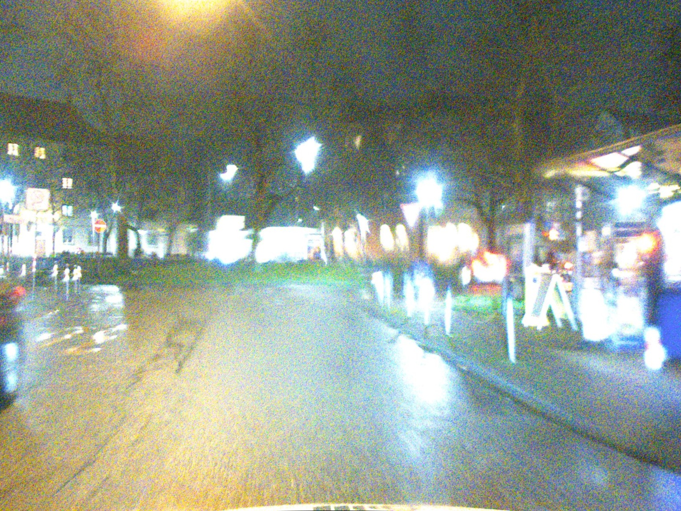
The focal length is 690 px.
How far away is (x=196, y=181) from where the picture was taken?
3129 cm

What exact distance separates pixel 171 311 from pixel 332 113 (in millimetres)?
16596

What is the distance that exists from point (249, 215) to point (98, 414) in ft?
84.0

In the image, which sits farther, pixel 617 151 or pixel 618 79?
pixel 618 79

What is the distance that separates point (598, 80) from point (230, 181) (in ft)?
64.0

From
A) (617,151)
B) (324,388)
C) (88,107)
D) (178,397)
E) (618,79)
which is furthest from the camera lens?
(88,107)

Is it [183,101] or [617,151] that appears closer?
[617,151]

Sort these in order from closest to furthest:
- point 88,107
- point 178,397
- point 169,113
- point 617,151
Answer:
point 178,397 < point 617,151 < point 88,107 < point 169,113

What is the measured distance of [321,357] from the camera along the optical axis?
9.76m

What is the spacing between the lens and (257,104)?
30082mm

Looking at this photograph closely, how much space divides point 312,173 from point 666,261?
26.2 m

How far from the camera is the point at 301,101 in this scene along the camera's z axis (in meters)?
32.6

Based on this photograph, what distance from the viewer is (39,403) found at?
266 inches

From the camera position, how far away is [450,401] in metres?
7.19

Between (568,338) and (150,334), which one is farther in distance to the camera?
(150,334)

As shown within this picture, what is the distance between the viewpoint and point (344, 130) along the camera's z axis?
33330 mm

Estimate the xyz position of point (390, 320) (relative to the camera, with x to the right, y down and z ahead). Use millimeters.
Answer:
(1064, 1325, 14765)

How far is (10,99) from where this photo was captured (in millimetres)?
24006

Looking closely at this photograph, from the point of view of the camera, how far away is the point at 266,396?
7260mm

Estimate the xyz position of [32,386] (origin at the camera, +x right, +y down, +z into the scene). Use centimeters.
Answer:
(-331, 134, 735)

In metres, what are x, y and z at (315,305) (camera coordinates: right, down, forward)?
(-0.67, 1.26, 18.40)

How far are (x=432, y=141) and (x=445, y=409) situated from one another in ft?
56.0

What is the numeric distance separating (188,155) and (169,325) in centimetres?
2079
